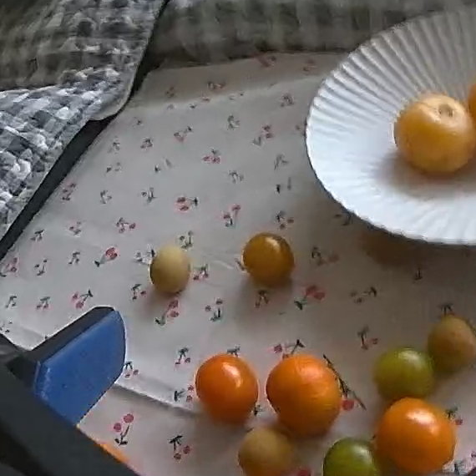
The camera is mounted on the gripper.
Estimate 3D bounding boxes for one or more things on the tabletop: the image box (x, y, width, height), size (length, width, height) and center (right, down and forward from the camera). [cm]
- small brown round fruit: [149, 244, 41, 52]; [2.6, 1.9, 1.9]; [-3.8, 2.2, 37.6] cm

